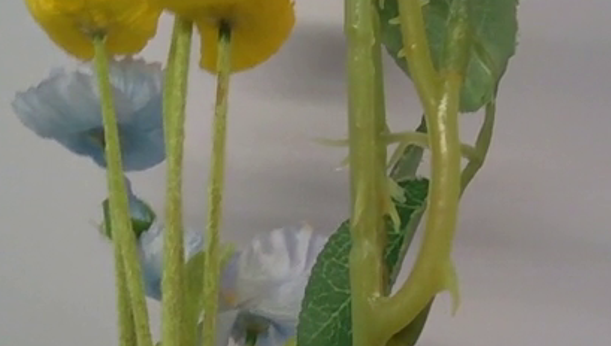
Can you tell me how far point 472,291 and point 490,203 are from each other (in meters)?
0.050

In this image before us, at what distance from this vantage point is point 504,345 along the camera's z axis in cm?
34.3

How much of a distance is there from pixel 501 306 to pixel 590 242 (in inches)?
2.35

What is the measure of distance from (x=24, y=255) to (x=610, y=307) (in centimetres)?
35.0

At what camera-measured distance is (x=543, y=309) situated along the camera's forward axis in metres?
0.338

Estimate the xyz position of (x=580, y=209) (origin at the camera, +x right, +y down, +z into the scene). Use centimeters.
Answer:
(14.8, 1.9, 33.3)

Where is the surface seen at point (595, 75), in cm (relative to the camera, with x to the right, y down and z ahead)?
(15.2, -5.1, 33.0)

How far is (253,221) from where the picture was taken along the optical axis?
37.8cm

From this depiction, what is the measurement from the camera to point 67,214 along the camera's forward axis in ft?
1.324

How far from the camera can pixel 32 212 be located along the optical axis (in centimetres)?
40.9

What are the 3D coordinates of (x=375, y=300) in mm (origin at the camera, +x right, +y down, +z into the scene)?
(10, 18, 88)

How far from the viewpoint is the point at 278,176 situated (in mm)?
372

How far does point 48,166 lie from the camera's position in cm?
40.6

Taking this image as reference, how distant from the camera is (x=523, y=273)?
34.0cm

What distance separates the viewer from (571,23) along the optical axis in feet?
1.090

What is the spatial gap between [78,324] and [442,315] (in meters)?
0.225

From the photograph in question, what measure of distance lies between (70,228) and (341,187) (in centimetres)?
16.9
